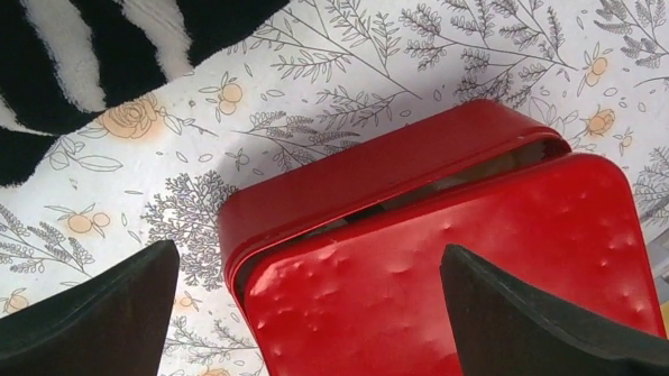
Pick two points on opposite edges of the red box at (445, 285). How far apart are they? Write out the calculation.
Real span ≈ 18.2 cm
Edge pixels: (264, 356), (636, 212)
Span in the image = √((636 − 264)² + (356 − 212)²) = 399 px
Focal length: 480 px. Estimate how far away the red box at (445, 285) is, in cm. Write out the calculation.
Depth = focal length × real span ÷ span in the image = 480 × 18.2 ÷ 399 = 21.9 cm
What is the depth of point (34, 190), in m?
0.240
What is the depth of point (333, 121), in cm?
26.4
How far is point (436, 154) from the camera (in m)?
0.245
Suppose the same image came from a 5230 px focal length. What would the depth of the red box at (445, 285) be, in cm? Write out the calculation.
Depth = focal length × real span ÷ span in the image = 5230 × 18.2 ÷ 399 = 238.6 cm
